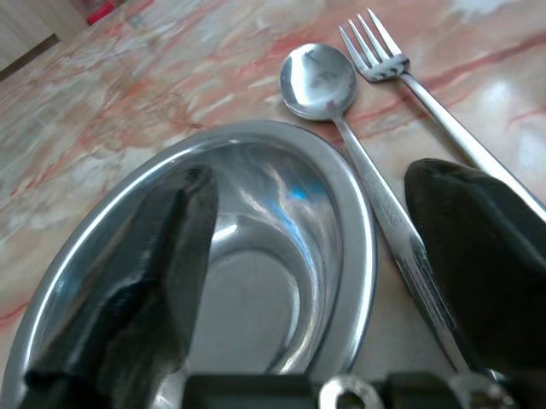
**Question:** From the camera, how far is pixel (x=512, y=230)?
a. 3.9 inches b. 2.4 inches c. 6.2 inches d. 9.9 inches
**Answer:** b

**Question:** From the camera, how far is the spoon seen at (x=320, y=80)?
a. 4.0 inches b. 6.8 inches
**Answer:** b

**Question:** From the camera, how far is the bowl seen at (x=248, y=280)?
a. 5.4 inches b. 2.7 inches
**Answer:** a

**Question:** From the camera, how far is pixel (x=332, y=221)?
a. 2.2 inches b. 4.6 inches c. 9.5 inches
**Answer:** b

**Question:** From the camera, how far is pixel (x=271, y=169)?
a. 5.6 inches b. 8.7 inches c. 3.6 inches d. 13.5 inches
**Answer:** a

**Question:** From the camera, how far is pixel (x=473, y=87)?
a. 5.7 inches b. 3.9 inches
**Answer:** a

